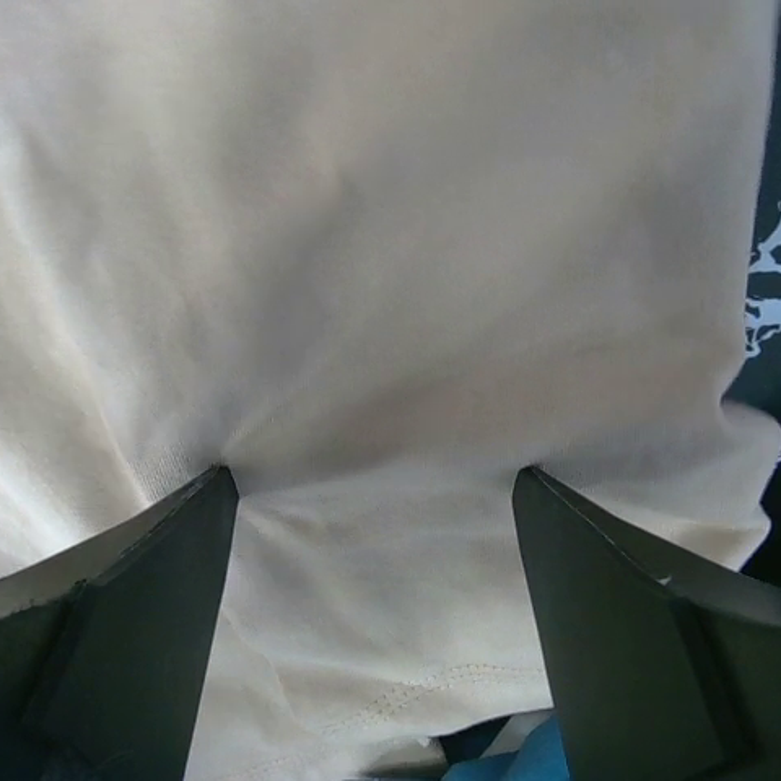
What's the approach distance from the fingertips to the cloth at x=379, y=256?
Around 1.8 cm forward.
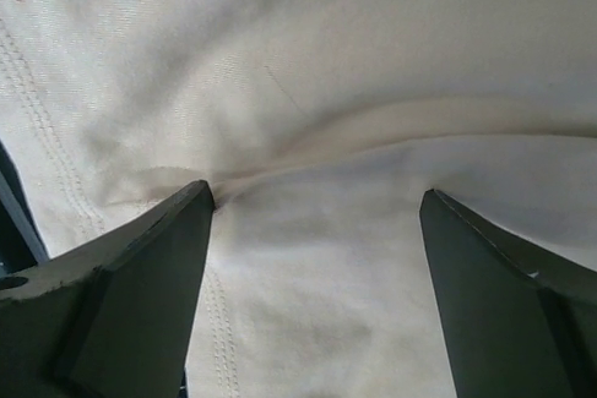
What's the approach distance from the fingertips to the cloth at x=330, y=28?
Around 2.7 cm forward.
